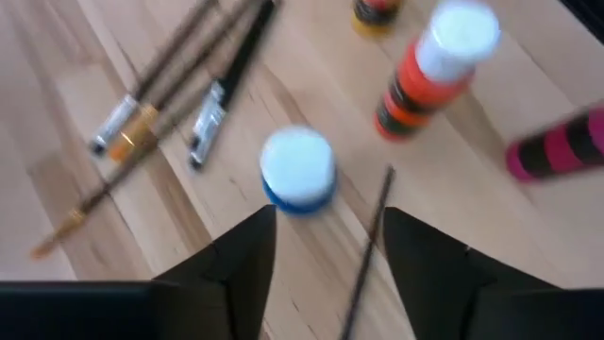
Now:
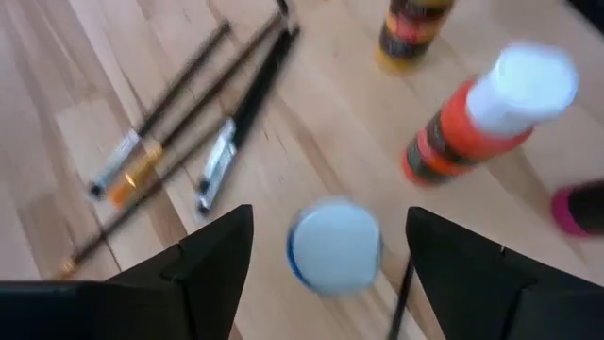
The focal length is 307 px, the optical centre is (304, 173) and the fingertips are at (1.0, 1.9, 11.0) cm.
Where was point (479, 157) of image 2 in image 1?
[433, 105]
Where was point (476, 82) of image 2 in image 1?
[424, 38]
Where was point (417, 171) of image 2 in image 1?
[387, 127]
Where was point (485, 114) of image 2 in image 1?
[430, 64]
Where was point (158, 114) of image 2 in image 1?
[151, 80]
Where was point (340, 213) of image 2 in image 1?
[300, 142]
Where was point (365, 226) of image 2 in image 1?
[318, 149]
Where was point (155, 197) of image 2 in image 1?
[151, 155]
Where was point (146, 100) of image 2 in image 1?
[140, 66]
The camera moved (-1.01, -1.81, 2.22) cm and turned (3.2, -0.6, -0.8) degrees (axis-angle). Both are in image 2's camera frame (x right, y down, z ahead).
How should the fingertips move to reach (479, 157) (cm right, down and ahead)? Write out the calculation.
Same point in image 1: (433, 105)
Lens distortion: small
Corrected for the turn = (433, 105) rotated by (-3.2, 0.6, 0.8) degrees = (436, 124)
Parallax in x = 436 - 479 = -43 px
Pixels from centre = 436 - 304 = 132 px
Depth = (focal length * move right - pixels from centre * move ahead) / parallax = (307 * (-1.01) - 132 * 2.22) / (-43) = (-310.07 - 293.04) / (-43) = -603.11 / (-43) = 14.0 cm
Right of the camera = (x - centre x) * depth / focal length = (479 - 304) * 14.0 / 307 = 8.0 cm
Down from the camera = (y - centre y) * depth / focal length = (157 - 173) * 14.0 / 307 = -0.7 cm
Offset = (right, down, depth) - fingertips = (8.0, -0.7, 14.0) - (1.0, 1.9, 11.0) = (7.0, -2.6, 3.0) cm
Is that point where the fingertips would close? no
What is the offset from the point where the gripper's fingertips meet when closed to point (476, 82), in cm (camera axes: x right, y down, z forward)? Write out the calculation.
Same point in image 1: (424, 38)
Lens distortion: small
Corrected for the turn = (424, 38) rotated by (-3.2, 0.6, 0.8) degrees = (427, 59)
Parallax in x = 427 - 476 = -49 px
Pixels from centre = 427 - 304 = 123 px
Depth = (focal length * move right - pixels from centre * move ahead) / parallax = (307 * (-1.01) - 123 * 2.22) / (-49) = (-310.07 - 273.06) / (-49) = -583.13 / (-49) = 11.9 cm
Right of the camera = (x - centre x) * depth / focal length = (476 - 304) * 11.9 / 307 = 6.7 cm
Down from the camera = (y - centre y) * depth / focal length = (82 - 173) * 11.9 / 307 = -3.5 cm
Offset = (right, down, depth) - fingertips = (6.7, -3.5, 11.9) - (1.0, 1.9, 11.0) = (5.7, -5.4, 0.9) cm
Is that point where the fingertips would close? no
